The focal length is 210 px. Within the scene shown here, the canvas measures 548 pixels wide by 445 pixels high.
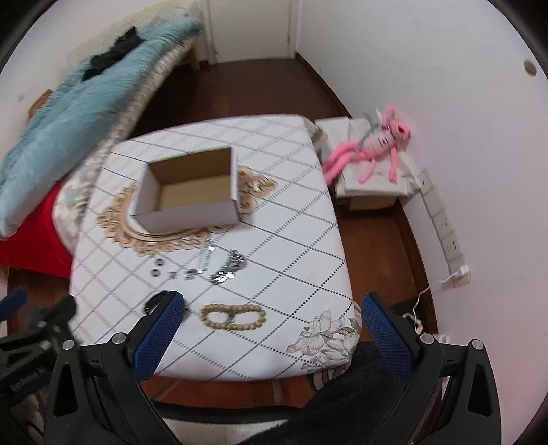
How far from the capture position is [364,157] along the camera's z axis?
77.3 centimetres

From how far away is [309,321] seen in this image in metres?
0.289

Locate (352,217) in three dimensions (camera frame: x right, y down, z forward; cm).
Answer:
(34.7, -6.5, 86.5)

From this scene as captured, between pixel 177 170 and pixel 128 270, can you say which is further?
pixel 177 170

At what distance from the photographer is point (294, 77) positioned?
4.855 ft

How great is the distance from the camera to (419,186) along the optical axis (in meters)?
0.654

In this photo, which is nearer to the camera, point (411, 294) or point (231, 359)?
point (231, 359)

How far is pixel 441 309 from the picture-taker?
0.574 m

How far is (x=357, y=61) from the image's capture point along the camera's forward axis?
787mm

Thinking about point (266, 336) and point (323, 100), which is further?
point (323, 100)

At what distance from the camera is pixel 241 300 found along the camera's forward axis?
30.2 centimetres

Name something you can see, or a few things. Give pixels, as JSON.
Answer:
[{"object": "chunkier silver bracelet", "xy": [229, 269]}]

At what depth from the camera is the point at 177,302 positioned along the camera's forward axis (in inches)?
3.90

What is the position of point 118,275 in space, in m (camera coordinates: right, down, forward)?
(-0.284, 0.079, 0.309)

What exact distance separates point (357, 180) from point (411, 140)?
303mm

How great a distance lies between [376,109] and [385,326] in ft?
3.294

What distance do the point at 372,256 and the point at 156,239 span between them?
0.771 meters

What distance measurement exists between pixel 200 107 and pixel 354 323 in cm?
154.2
